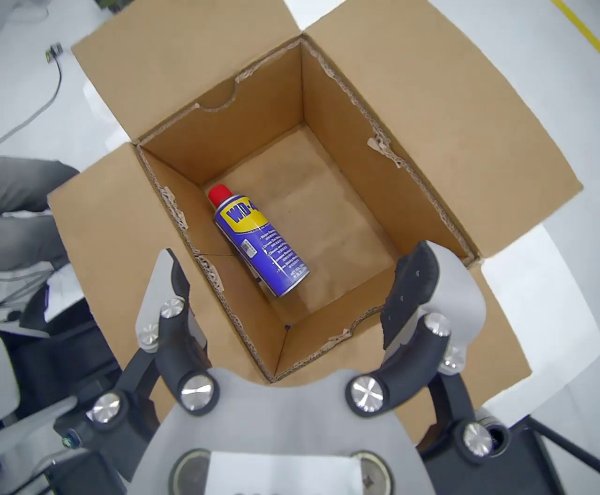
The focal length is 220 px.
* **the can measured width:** 60 mm
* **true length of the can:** 195 mm
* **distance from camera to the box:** 232 mm
